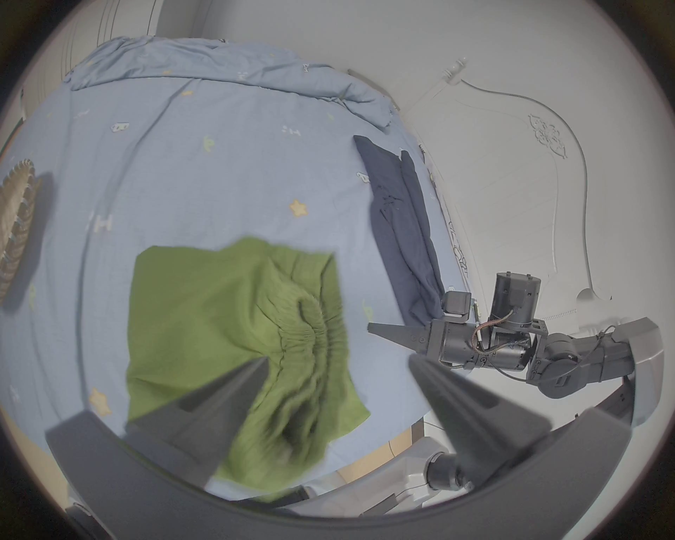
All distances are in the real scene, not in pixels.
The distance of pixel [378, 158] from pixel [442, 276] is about 41.5 cm.
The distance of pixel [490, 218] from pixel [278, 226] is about 75.2 cm.
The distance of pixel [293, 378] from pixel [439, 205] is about 80.9 cm.
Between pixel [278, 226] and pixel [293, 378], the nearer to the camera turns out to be pixel [293, 378].
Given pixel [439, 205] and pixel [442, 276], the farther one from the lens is pixel [439, 205].
